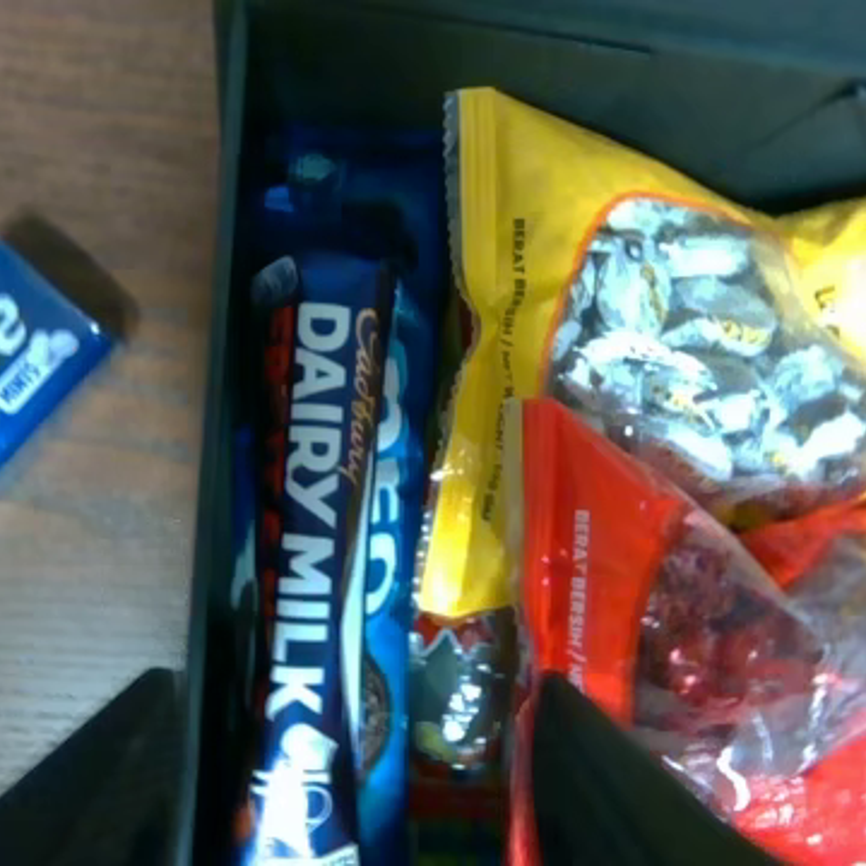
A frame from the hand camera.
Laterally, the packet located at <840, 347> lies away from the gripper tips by 109 mm to the right.
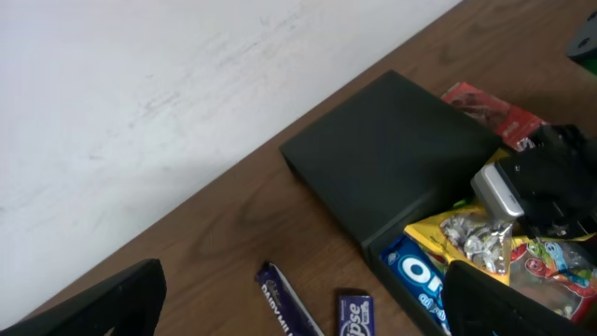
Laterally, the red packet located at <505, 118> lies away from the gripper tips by 277 mm to the right.
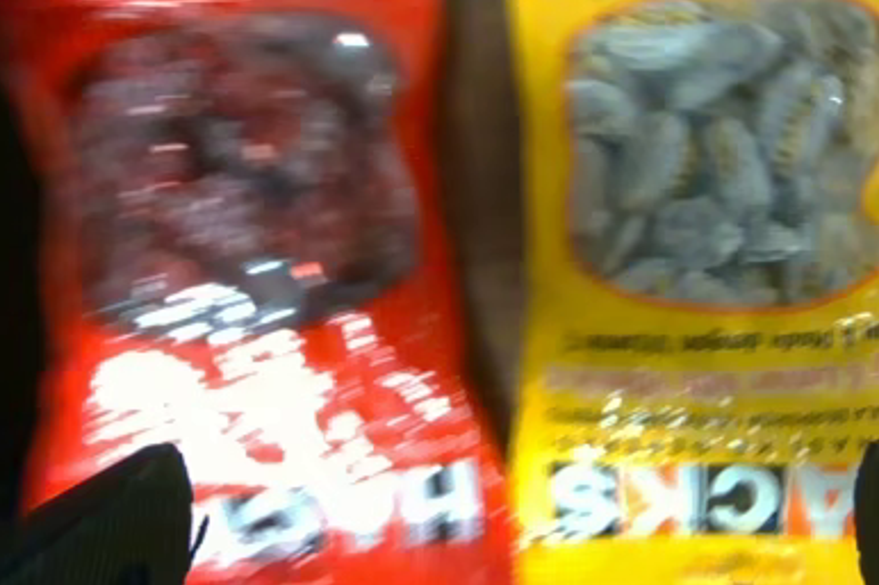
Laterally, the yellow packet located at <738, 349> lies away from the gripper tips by 48 mm to the right.
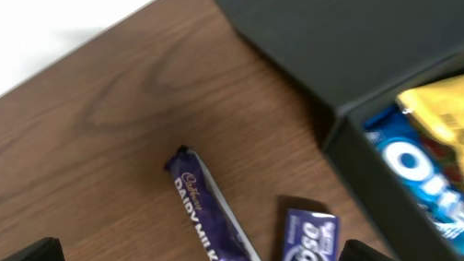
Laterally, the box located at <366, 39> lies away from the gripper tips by 112 mm to the right.
